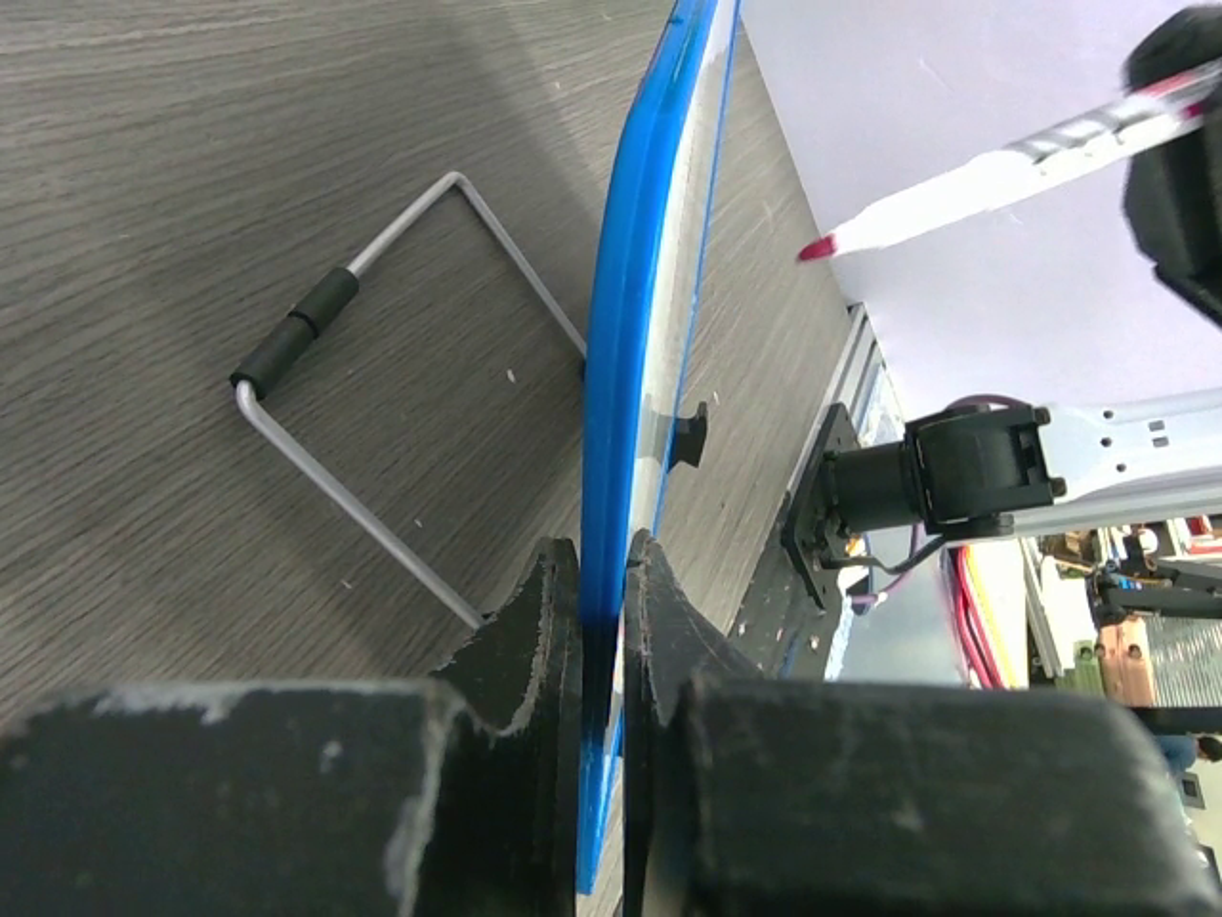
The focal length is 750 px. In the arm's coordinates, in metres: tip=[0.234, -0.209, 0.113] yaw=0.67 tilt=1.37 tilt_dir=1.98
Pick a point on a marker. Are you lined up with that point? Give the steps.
Marker: at (1159, 113)
Spot straight below the gripper: (303, 611)
Error right in the image ≈ 0.023 m
Error up in the image ≈ 0.066 m
Image right, in the arm's axes = (cos(yaw), sin(yaw)) = (cos(0.67), sin(0.67)) = (0.784, 0.621)
Image up, in the arm's axes = (-sin(yaw), cos(yaw)) = (-0.621, 0.784)
Move = error right × image right + error up × image up = 0.023 × (0.784, 0.621) + 0.066 × (-0.621, 0.784) = (-0.023, 0.066) m
Target = tip + move = (0.234, -0.209) + (-0.023, 0.066) = (0.211, -0.143) m
Length of the move = √((-0.023)² + 0.066²) = 0.070 m
Lined up (within 0.02 m)? 0.070 ≥ 0.02, so no
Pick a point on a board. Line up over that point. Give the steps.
Board: at (652, 214)
Spot straight below the gripper: (303, 611)
Error right in the image ≈ -0.058 m (measured in the arm's xy plane; from this camera angle, the point appears right of the landing spot)
Error up in the image ≈ 0.018 m
Image right, in the arm's axes = (cos(yaw), sin(yaw)) = (cos(0.67), sin(0.67)) = (0.784, 0.621)
Image up, in the arm's axes = (-sin(yaw), cos(yaw)) = (-0.621, 0.784)
Move = error right × image right + error up × image up = -0.058 × (0.784, 0.621) + 0.018 × (-0.621, 0.784) = (-0.057, -0.022) m
Target = tip + move = (0.234, -0.209) + (-0.057, -0.022) = (0.177, -0.231) m
Length of the move = √((-0.057)² + (-0.022)²) = 0.061 m
Already lined up (within 0.02 m)? 0.061 ≥ 0.02, so no
